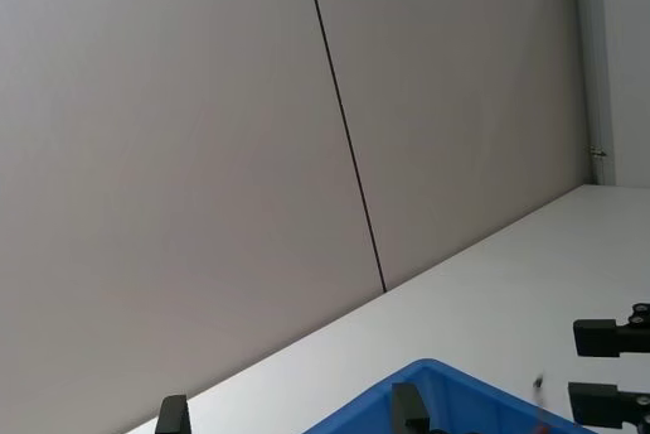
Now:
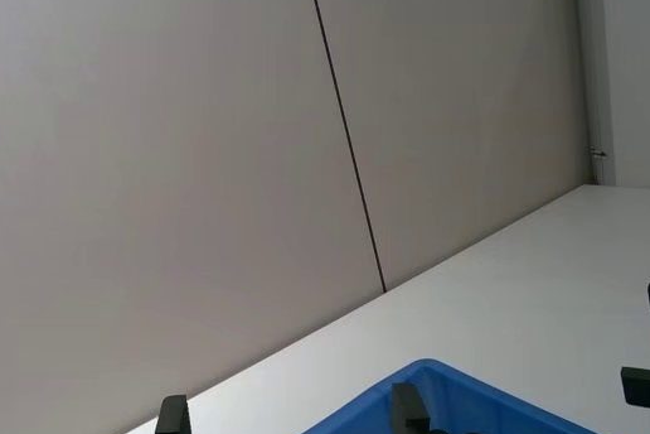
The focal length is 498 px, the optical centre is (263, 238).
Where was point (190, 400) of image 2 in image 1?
[190, 400]
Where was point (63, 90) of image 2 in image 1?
[63, 89]
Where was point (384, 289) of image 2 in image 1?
[384, 289]
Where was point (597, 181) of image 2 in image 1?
[598, 180]
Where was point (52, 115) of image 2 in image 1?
[51, 114]
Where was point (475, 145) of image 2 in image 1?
[475, 145]
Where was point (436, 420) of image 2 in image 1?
[436, 420]
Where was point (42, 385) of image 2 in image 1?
[41, 385]
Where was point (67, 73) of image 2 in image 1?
[66, 72]
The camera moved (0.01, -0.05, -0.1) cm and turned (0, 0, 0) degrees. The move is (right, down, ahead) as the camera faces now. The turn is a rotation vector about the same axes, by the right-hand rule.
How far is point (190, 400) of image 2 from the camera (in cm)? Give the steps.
Match in image 1: (190, 400)
Lens distortion: small
With the camera's turn undone = (190, 400) rotated by (0, 0, 0) degrees = (190, 400)
Disparity in x = 190 - 190 = 0 px, too small to triangulate
Estimated depth ~ 53.0 cm
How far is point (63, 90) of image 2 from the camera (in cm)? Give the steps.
Match in image 1: (63, 89)
Lens distortion: small
With the camera's turn undone = (63, 89) rotated by (0, 0, 0) degrees = (63, 89)
Disparity in y = 89 - 90 = -1 px, too small to triangulate
Estimated depth ~ 45.2 cm
